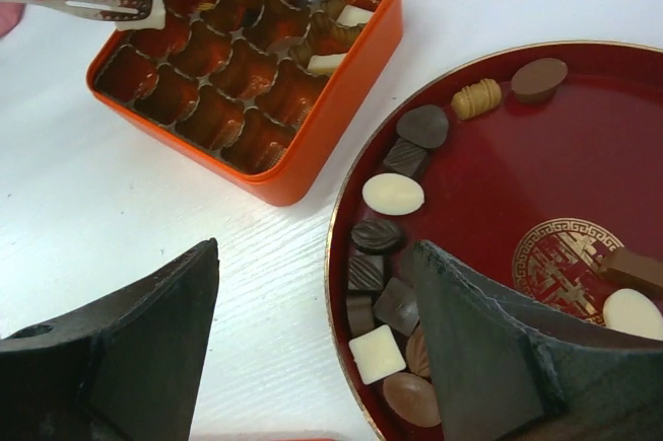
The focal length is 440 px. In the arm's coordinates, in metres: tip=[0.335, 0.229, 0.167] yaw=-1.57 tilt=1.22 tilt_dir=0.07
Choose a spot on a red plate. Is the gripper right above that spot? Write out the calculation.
Red plate: pixel (588, 172)
Where the gripper would land: (356, 293)
Error right in the picture ≈ 0.152 m
Error up in the picture ≈ 0.075 m
Picture right, in the arm's axes = (cos(yaw), sin(yaw)) = (cos(-1.57), sin(-1.57)) = (0.001, -1.000)
Picture up, in the arm's axes = (-sin(yaw), cos(yaw)) = (1.000, 0.001)
Move = error right × picture right + error up × picture up = 0.152 × (0.001, -1.000) + 0.075 × (1.000, 0.001) = (0.075, -0.152) m
New position = tip + move = (0.335, 0.229) + (0.075, -0.152) = (0.410, 0.077) m
Distance to move = √(0.075² + (-0.152)²) = 0.169 m
Lined up (within 0.02 m)? 0.169 ≥ 0.02, so no
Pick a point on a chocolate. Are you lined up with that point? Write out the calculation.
Chocolate: pixel (423, 124)
Where the gripper would land: (356, 293)
Error right in the picture ≈ 0.049 m
Error up in the picture ≈ 0.111 m
Picture right, in the arm's axes = (cos(yaw), sin(yaw)) = (cos(-1.57), sin(-1.57)) = (0.001, -1.000)
Picture up, in the arm's axes = (-sin(yaw), cos(yaw)) = (1.000, 0.001)
Move = error right × picture right + error up × picture up = 0.049 × (0.001, -1.000) + 0.111 × (1.000, 0.001) = (0.111, -0.049) m
New position = tip + move = (0.335, 0.229) + (0.111, -0.049) = (0.446, 0.180) m
Distance to move = √(0.111² + (-0.049)²) = 0.121 m
Lined up (within 0.02 m)? 0.121 ≥ 0.02, so no
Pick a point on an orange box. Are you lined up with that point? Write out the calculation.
Orange box: pixel (208, 80)
Where the gripper would land: (356, 293)
Error right in the picture ≈ -0.100 m
Error up in the picture ≈ 0.150 m
Picture right, in the arm's axes = (cos(yaw), sin(yaw)) = (cos(-1.57), sin(-1.57)) = (0.001, -1.000)
Picture up, in the arm's axes = (-sin(yaw), cos(yaw)) = (1.000, 0.001)
Move = error right × picture right + error up × picture up = -0.100 × (0.001, -1.000) + 0.150 × (1.000, 0.001) = (0.150, 0.100) m
New position = tip + move = (0.335, 0.229) + (0.150, 0.100) = (0.485, 0.329) m
Distance to move = √(0.150² + 0.100²) = 0.180 m
Lined up (within 0.02 m)? 0.180 ≥ 0.02, so no
